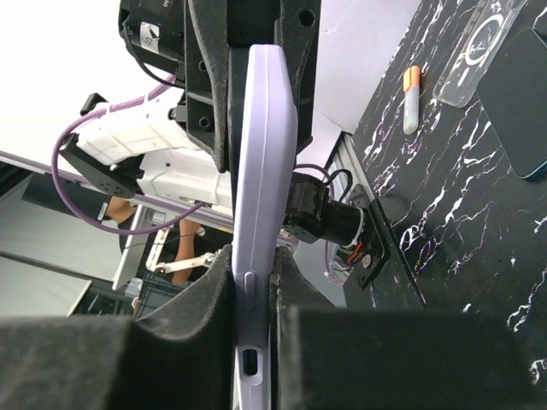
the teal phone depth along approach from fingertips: 170 mm.
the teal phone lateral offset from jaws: Right by 224 mm.
